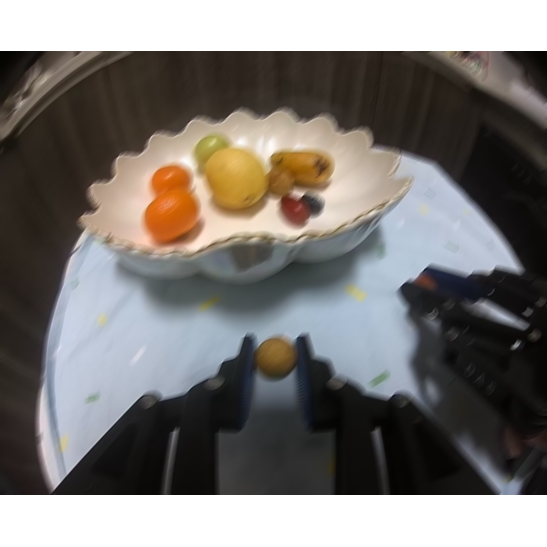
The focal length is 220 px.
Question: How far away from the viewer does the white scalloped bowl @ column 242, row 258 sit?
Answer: The camera is 0.088 m from the white scalloped bowl @ column 242, row 258.

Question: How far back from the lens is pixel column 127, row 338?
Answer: Somewhere near 0.122 m.

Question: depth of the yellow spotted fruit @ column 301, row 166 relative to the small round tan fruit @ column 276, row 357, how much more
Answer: It's 0.090 m farther away.

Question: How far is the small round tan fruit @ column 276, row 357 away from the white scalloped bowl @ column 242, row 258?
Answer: Around 0.053 m, point to point.

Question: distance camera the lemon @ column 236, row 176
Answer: 0.162 m.

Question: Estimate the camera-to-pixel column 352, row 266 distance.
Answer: It's roughly 0.161 m from the lens.

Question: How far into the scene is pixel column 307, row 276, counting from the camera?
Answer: Its depth is about 0.154 m.

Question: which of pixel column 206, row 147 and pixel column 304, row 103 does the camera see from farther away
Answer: Pixel column 304, row 103 is further.

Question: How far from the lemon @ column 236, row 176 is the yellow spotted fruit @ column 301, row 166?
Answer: It's about 0.070 m.

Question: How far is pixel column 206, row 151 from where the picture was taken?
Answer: Roughly 0.215 m.

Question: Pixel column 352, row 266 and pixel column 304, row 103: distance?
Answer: I'd say 0.425 m.

